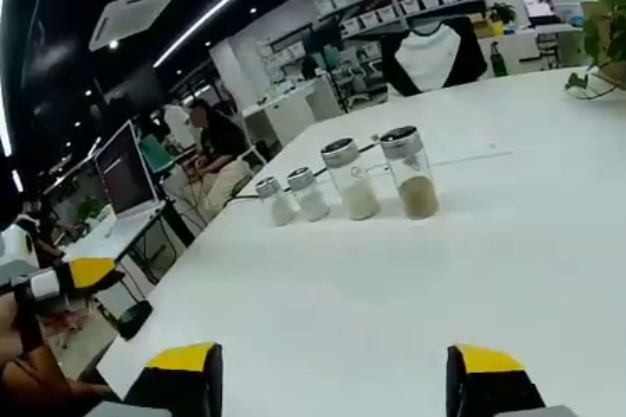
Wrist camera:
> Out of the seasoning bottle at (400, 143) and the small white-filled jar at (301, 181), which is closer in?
The seasoning bottle, I think.
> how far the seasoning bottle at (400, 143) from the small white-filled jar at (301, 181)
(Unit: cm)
My estimate is 19.5 centimeters.
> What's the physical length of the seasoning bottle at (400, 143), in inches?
Around 5.1 inches, longest side.
